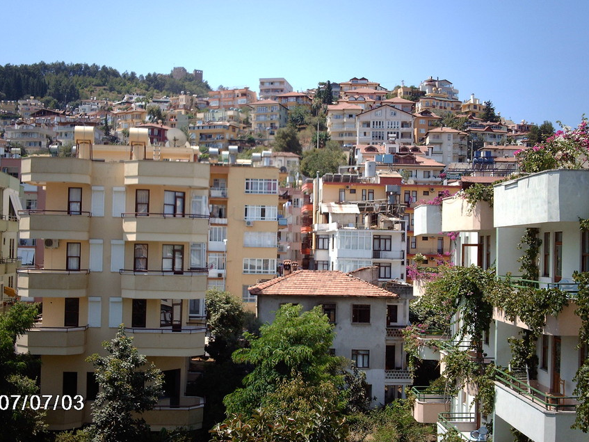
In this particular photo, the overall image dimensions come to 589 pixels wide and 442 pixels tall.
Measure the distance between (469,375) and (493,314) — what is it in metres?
2.05

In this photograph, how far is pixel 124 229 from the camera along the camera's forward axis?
33.4m

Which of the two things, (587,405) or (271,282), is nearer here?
(587,405)

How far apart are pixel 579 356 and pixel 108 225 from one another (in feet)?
73.0

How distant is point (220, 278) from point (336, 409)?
101 feet

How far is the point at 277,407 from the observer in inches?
1008

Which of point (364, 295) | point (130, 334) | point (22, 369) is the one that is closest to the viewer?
point (22, 369)

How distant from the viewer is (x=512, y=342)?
1970 centimetres

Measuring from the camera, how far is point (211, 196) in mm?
55873

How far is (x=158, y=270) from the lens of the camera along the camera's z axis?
110 ft

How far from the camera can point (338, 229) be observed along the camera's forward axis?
198 feet

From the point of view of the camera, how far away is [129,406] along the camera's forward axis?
27.7 meters

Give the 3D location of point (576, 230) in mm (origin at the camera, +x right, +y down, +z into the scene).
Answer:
(6246, 216, 17035)

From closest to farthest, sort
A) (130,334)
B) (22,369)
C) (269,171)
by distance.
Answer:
(22,369) < (130,334) < (269,171)

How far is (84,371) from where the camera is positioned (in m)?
33.3

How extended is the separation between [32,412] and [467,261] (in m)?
15.9

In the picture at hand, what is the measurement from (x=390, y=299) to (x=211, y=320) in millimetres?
9896

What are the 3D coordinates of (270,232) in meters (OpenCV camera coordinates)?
(-1.71, 0.80, 55.87)

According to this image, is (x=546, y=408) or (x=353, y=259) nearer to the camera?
(x=546, y=408)

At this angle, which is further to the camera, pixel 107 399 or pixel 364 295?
pixel 364 295

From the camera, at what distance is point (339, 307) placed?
40.2 metres

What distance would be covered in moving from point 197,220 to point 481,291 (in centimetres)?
1576

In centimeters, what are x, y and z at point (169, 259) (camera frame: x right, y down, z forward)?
(-548, 167, 3385)
